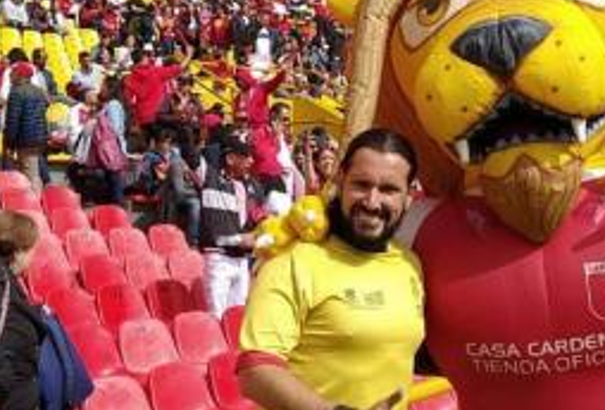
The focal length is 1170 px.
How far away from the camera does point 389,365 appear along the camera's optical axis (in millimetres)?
2355

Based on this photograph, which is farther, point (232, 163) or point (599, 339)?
point (232, 163)

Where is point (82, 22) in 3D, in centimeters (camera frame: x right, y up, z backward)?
(-294, 244, -1563)

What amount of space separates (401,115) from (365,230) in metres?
0.47

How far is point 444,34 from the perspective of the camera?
8.10ft

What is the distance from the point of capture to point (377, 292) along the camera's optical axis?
2.35 metres

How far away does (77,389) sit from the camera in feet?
12.2

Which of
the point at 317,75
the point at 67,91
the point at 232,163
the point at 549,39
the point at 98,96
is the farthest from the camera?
the point at 317,75

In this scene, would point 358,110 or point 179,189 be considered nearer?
point 358,110

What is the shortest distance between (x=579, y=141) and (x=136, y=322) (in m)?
3.62

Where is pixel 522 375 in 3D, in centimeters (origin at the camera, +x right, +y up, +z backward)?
(45, -35, -238)

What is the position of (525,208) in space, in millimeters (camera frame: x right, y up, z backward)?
(452, -7, -2354)

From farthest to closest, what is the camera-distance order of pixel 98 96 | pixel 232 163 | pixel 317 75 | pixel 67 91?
pixel 317 75 > pixel 67 91 > pixel 98 96 > pixel 232 163

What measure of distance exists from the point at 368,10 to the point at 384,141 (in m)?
0.47

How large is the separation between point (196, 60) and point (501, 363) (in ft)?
47.0

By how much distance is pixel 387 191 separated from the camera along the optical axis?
2.36 m

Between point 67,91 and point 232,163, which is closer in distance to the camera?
point 232,163

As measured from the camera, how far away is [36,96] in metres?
8.46

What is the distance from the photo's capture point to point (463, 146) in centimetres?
244

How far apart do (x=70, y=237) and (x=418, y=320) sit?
17.0 feet

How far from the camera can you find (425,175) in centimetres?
269

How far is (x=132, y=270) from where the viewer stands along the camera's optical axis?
23.8 feet

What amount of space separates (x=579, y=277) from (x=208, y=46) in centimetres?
1526
